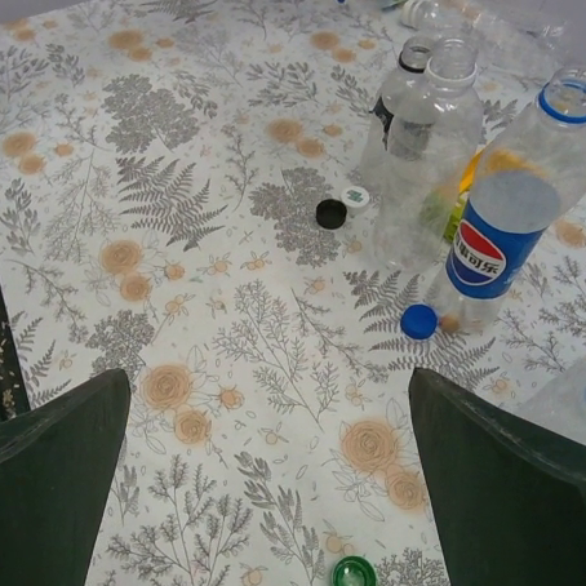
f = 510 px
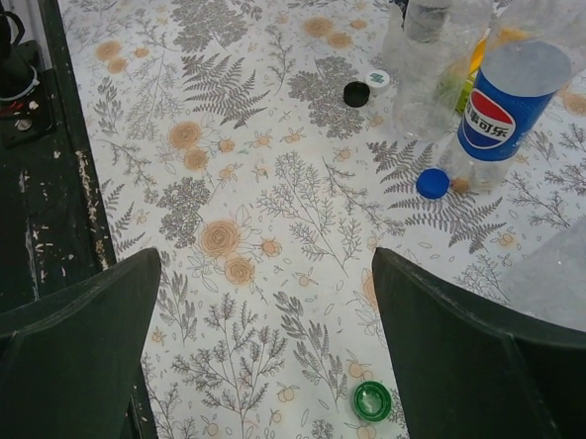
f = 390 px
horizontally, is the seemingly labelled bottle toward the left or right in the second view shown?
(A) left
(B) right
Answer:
(B)
